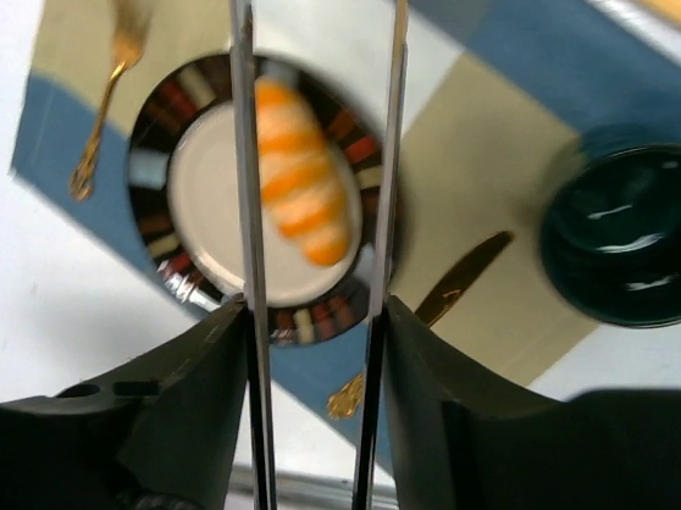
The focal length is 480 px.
Input: In a left-right mirrored copy of the photo, which side of the dark green mug is the croissant on, right or left?
Output: Right
Input: Sweeping your eyes across this photo in one direction, from which side, right or left, should you start so that the dark green mug is seen before the croissant?
Output: Right
